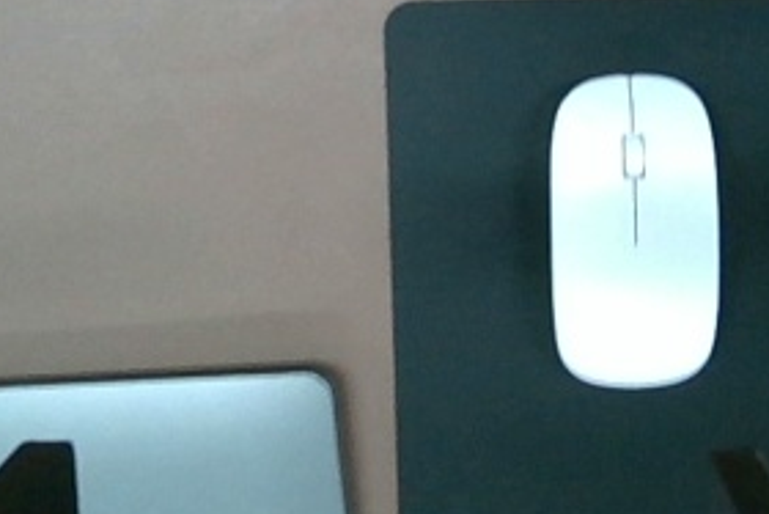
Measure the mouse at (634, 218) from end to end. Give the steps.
True span ≈ 11.5 cm
Edges: (634, 72), (634, 388)
Span in pixels = 388 − 72 = 316 px
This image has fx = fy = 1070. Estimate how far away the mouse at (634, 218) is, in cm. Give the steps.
Depth = focal length × true span ÷ span in pixels = 1070 × 11.5 ÷ 316 = 38.9 cm
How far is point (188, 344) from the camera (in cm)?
41.0
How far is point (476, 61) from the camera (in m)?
0.39
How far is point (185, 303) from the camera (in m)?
0.41
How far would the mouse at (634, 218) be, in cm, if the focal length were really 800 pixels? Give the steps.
Depth = focal length × true span ÷ span in pixels = 800 × 11.5 ÷ 316 = 29.1 cm
